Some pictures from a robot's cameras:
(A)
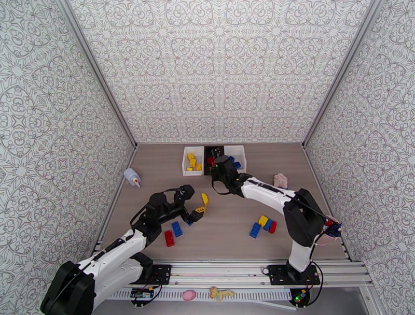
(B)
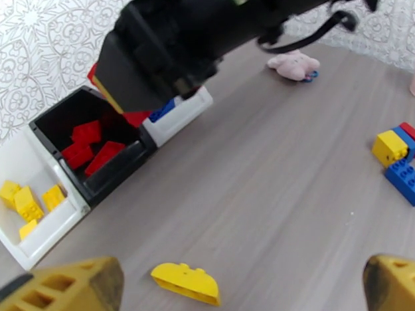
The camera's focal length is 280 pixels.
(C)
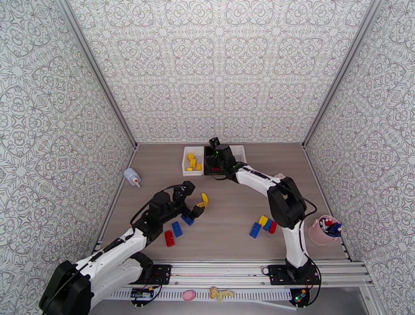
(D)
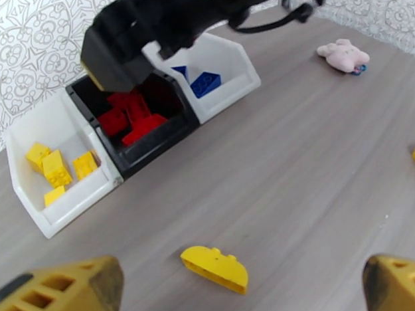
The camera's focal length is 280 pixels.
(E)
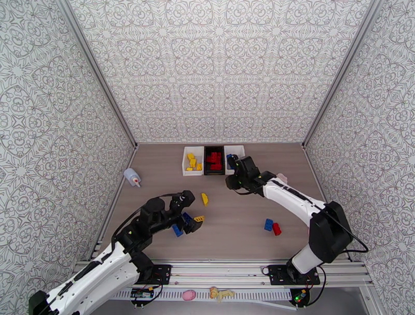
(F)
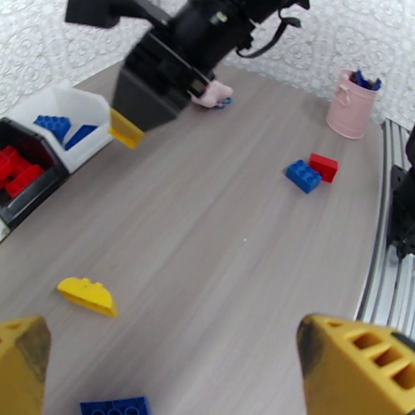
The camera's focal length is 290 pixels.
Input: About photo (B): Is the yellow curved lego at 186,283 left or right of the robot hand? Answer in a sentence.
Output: The yellow curved lego at 186,283 is positioned to the gripper's left.
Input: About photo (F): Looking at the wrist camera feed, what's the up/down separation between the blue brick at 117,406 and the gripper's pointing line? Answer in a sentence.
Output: In the end effector frame, the vertical misalignment between the approach axis and the blue brick at 117,406 is 7.2 inches down.
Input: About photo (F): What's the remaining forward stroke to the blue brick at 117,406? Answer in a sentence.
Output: Along the gripper's pointing direction, the blue brick at 117,406 lies ahead of the fingertips by 1.4 inches.
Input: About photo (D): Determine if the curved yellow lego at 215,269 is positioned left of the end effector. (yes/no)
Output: Yes
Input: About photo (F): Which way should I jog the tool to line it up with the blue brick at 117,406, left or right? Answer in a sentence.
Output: To grasp the blue brick at 117,406, the jaws have to slide left.
